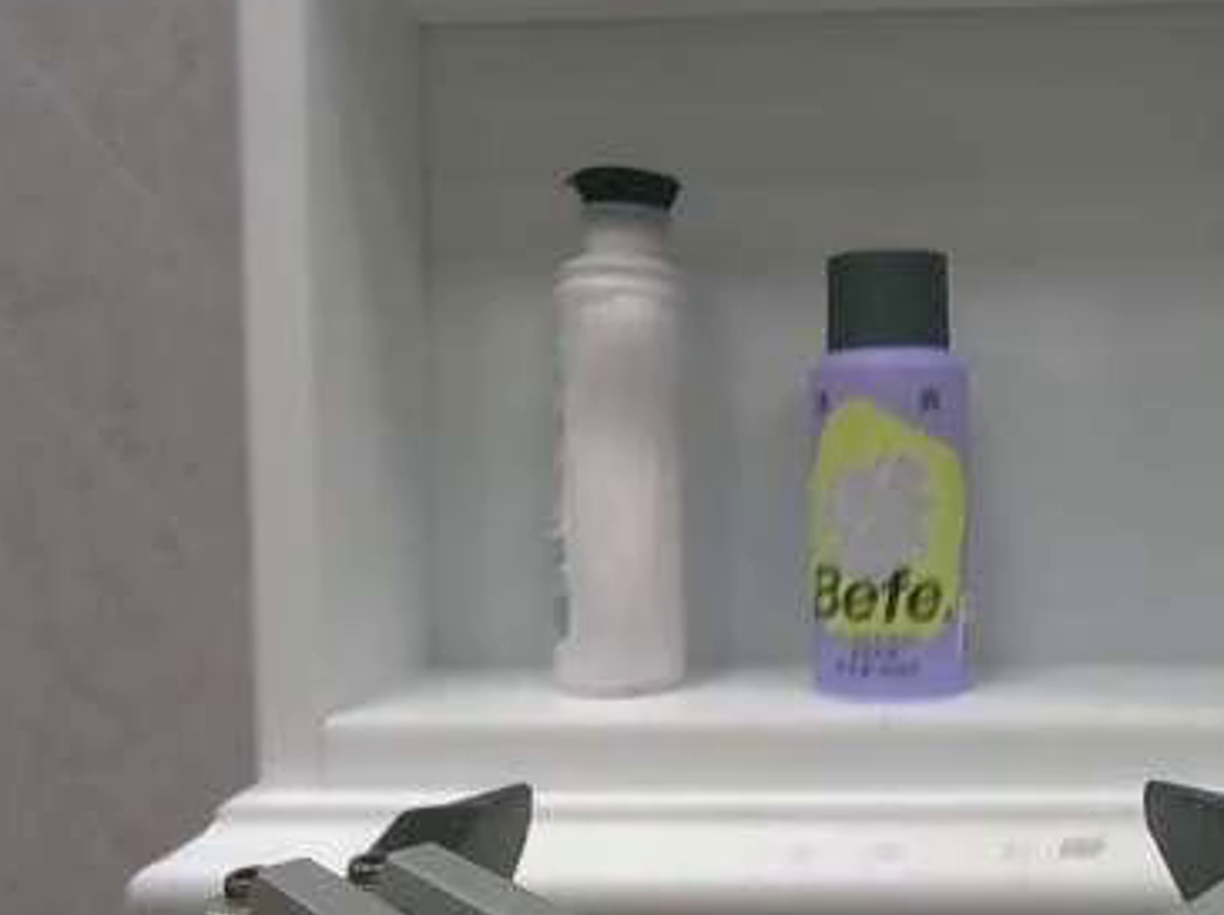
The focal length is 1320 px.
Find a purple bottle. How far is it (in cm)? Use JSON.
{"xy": [890, 387], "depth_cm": 35.3}
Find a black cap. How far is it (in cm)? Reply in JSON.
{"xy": [883, 289], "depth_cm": 35.7}
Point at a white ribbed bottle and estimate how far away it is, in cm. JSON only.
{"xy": [622, 524], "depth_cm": 36.6}
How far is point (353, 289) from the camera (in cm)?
36.2
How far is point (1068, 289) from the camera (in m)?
0.415
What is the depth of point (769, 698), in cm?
36.2
